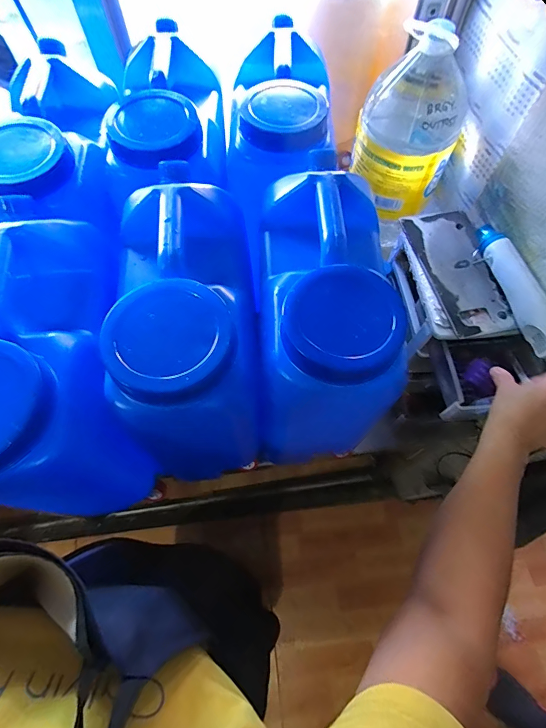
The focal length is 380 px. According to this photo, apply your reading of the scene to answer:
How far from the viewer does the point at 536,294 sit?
0.568 meters

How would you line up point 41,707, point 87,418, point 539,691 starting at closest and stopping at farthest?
point 41,707, point 87,418, point 539,691

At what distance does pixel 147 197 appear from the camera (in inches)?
17.88

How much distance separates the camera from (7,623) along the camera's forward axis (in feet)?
0.892

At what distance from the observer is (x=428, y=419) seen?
0.754 metres

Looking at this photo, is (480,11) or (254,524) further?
(254,524)

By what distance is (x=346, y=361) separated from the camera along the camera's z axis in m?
0.360

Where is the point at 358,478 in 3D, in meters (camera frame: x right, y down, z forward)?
(0.308, 0.412, 1.377)

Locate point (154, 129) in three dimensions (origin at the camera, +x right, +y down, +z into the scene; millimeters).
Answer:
(-157, -310, 509)

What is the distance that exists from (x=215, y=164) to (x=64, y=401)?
39.5 centimetres

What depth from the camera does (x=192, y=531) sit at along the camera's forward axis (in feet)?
4.400

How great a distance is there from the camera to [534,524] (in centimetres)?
75.7

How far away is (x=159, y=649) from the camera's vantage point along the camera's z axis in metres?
0.246

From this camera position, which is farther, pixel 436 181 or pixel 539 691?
pixel 539 691

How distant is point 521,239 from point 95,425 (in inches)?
25.84

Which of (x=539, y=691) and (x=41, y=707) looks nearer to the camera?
(x=41, y=707)

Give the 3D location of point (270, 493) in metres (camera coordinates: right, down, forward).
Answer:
(-0.008, 0.459, 1.355)

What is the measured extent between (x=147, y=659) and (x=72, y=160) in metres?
0.559

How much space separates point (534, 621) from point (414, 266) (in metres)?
1.286

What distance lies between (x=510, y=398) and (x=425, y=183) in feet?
1.773

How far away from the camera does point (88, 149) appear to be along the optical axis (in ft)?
1.840

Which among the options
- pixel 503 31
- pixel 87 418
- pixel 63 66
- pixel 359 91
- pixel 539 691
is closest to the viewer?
pixel 87 418

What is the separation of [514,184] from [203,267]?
51.7 cm
